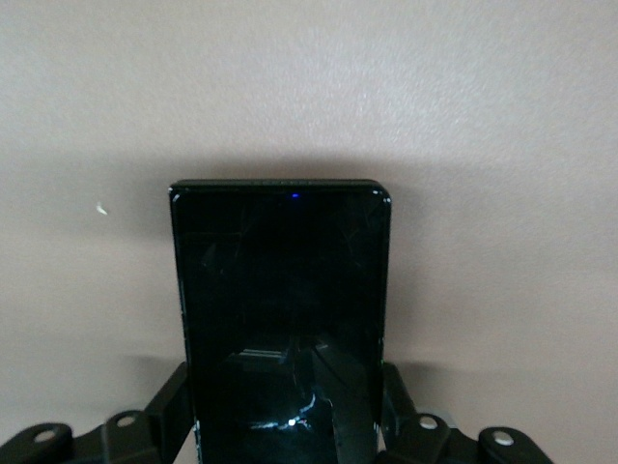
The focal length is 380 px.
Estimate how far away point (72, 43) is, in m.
0.120
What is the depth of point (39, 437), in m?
0.102
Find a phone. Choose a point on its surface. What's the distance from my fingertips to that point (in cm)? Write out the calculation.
Where the fingertips would meet: at (288, 377), depth ≈ 16.4 cm
Phone: at (282, 260), depth ≈ 12.0 cm
Ahead = object depth - fingertip depth = 12.0 - 16.4 = -4.4 cm
Right of the fingertips ≈ 0.1 cm
Down from the fingertips ≈ -5.4 cm
Straight-line distance = √(ahead² + right² + down²) = √((-4.4)² + 0.1² + (-5.4)²) = 7.0 cm
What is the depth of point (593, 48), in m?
0.115
